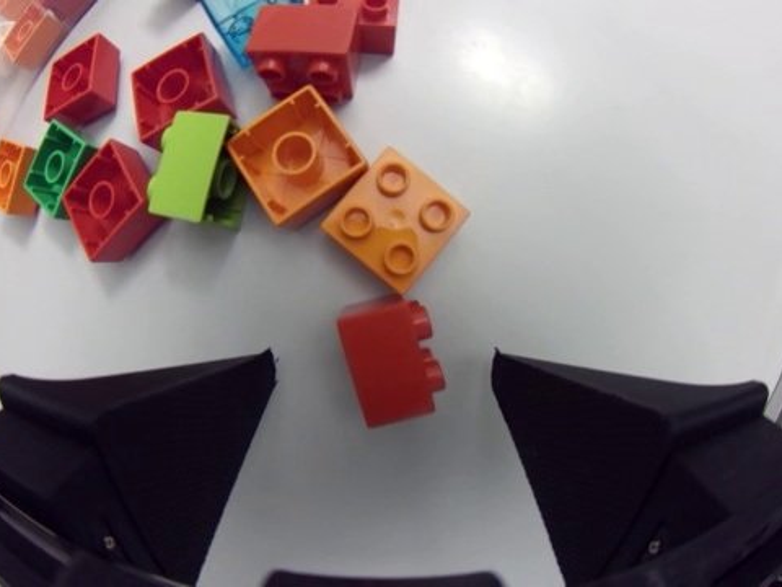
Scanning the picture right to left like Arabic text, which would you reach first, the lime green brick at pixel (196, 194) or the orange brick at pixel (395, 220)? The orange brick
Which way does the lime green brick at pixel (196, 194) slide in the picture if it's pulled toward the orange brick at pixel (395, 220), right or left? Right
